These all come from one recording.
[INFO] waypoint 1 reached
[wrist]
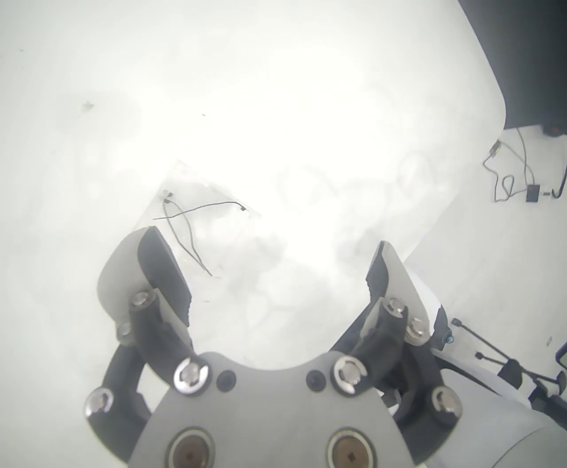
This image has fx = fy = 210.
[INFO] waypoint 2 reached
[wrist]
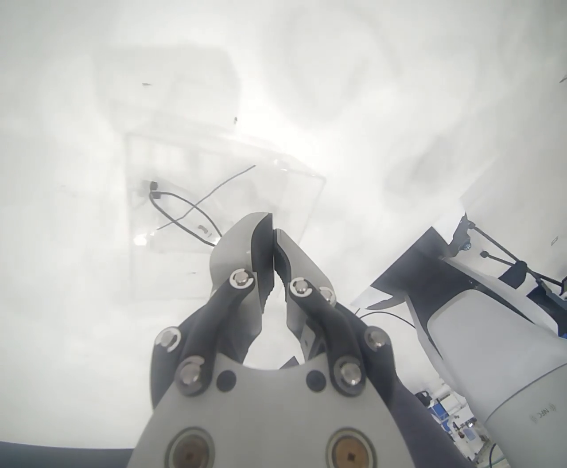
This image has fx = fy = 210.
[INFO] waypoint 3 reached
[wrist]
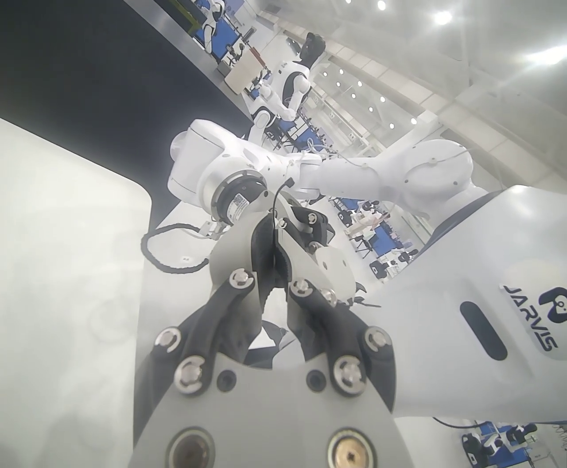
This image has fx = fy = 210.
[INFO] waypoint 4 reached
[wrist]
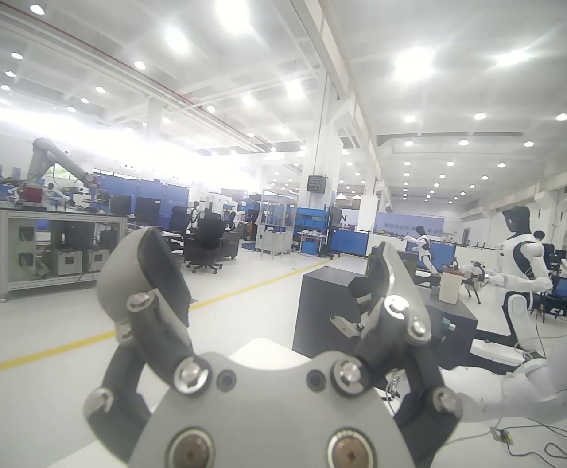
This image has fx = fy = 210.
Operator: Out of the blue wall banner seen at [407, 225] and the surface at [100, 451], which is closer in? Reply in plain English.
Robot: The surface at [100, 451] is nearer.
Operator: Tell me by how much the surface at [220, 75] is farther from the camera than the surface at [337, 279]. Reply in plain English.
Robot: About 461.6 cm further away.
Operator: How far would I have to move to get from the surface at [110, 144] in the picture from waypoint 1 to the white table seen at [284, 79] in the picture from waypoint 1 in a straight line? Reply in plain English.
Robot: Somewhere around 19.8 cm.
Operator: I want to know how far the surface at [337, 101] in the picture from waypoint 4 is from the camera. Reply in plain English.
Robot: Roughly 629.5 cm from the viewpoint.
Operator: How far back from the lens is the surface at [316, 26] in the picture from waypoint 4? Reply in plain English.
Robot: Roughly 396.0 cm.
